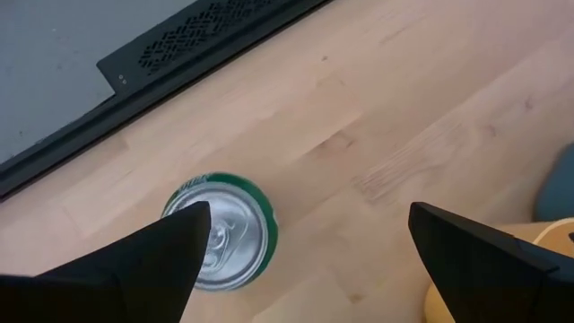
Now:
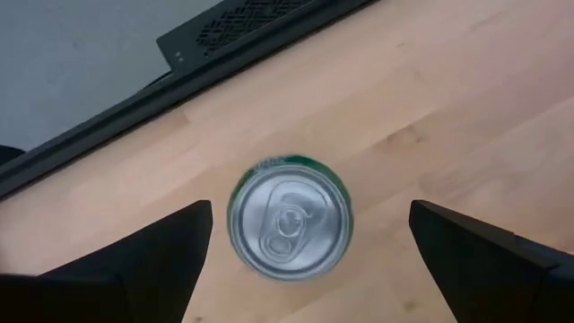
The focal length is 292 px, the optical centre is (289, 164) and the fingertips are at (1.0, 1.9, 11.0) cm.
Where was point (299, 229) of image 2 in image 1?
[223, 241]
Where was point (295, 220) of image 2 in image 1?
[218, 233]
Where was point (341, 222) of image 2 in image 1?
[261, 230]
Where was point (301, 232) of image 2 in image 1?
[225, 244]
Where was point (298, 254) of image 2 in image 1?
[224, 264]
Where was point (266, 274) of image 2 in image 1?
[198, 286]
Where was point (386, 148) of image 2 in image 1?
[320, 154]
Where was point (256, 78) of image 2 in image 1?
[192, 99]
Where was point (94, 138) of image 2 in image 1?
[32, 169]
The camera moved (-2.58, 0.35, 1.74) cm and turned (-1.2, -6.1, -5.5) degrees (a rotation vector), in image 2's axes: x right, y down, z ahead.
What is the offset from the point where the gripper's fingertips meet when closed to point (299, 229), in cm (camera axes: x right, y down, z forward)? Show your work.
Match in image 1: (223, 241)
Lens distortion: small
Corrected for the turn = (223, 241) rotated by (1.2, 6.1, 5.5) degrees = (249, 228)
Parallax in x = 249 - 299 = -50 px
Pixels from centre = 249 - 289 = -40 px
Depth = (focal length × move right - pixels from centre × move ahead) / parallax = (292 × (-2.58) - (-40) × 1.74) / (-50) = (-753.36 - (-69.6)) / (-50) = -683.76 / (-50) = 13.7 cm
Right of the camera = (x - centre x) × depth / focal length = (299 - 289) × 13.7 / 292 = 0.5 cm
Down from the camera = (y - centre y) × depth / focal length = (229 - 164) × 13.7 / 292 = 3.0 cm
Offset = (right, down, depth) - fingertips = (0.5, 3.0, 13.7) - (1.0, 1.9, 11.0) = (-0.5, 1.1, 2.7) cm
Between the fingers? no
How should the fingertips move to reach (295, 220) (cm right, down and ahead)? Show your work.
Match in image 1: (218, 233)
Lens distortion: small
Corrected for the turn = (218, 233) rotated by (1.2, 6.1, 5.5) degrees = (245, 220)
Parallax in x = 245 - 295 = -50 px
Pixels from centre = 245 - 289 = -44 px
Depth = (focal length × move right - pixels from centre × move ahead) / parallax = (292 × (-2.58) - (-44) × 1.74) / (-50) = (-753.36 - (-76.56)) / (-50) = -676.8 / (-50) = 13.5 cm
Right of the camera = (x - centre x) × depth / focal length = (295 - 289) × 13.5 / 292 = 0.3 cm
Down from the camera = (y - centre y) × depth / focal length = (220 - 164) × 13.5 / 292 = 2.6 cm
Offset = (right, down, depth) - fingertips = (0.3, 2.6, 13.5) - (1.0, 1.9, 11.0) = (-0.7, 0.7, 2.5) cm
Between the fingers? no
